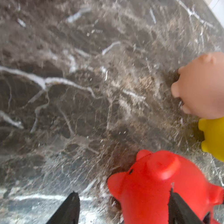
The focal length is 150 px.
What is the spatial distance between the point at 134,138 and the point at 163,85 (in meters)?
0.120

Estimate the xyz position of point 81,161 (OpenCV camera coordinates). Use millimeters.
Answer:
(-35, 55, 177)

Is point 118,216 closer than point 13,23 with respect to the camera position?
No

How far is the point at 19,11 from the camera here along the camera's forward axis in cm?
15.9

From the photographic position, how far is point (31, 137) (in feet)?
0.501

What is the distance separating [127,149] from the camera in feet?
0.709

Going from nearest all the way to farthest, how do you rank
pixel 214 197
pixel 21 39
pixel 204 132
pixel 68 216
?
1. pixel 68 216
2. pixel 214 197
3. pixel 21 39
4. pixel 204 132

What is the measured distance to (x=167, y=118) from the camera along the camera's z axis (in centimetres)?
27.6

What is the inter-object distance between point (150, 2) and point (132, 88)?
6.74 inches

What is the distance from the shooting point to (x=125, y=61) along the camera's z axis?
0.756 ft

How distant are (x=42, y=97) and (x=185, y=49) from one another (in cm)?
32.5

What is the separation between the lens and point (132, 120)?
0.744 feet

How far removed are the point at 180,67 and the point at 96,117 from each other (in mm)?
228

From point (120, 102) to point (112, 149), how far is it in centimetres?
6.4

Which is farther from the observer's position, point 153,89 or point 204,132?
point 204,132

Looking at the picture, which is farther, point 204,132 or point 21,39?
point 204,132

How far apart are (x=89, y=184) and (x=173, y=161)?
10.2cm

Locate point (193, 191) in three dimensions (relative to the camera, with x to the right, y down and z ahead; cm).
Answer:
(7.7, 7.0, 13.2)

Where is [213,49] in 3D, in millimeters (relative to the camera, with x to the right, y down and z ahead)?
(312, -179, 437)

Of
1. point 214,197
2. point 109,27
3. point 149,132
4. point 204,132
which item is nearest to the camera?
point 214,197

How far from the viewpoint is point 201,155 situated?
335 millimetres

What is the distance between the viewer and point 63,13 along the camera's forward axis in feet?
0.607

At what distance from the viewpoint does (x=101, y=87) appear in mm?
203
